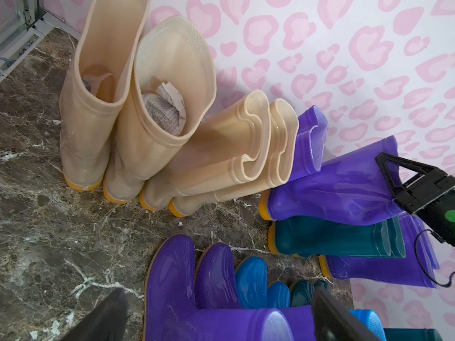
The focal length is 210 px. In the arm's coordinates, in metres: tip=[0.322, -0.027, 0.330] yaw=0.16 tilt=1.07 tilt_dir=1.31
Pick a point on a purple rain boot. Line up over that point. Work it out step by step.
Purple rain boot: pixel (193, 335)
Spot straight below the gripper: (96, 292)
Gap right in the picture ≈ 0.083 m
Gap up in the picture ≈ -0.042 m
Picture right, in the arm's axes = (cos(yaw), sin(yaw)) = (cos(0.16), sin(0.16)) = (0.987, 0.159)
Picture up, in the arm's axes = (-sin(yaw), cos(yaw)) = (-0.159, 0.987)
Move = gap right · picture right + gap up · picture up = 0.083 · (0.987, 0.159) + (-0.042) · (-0.159, 0.987) = (0.089, -0.028) m
Target = tip + move = (0.322, -0.027) + (0.089, -0.028) = (0.411, -0.055) m
Length of the move = √(0.089² + (-0.028)²) = 0.093 m
Lined up already (within 0.02 m)? 0.093 ≥ 0.02, so no
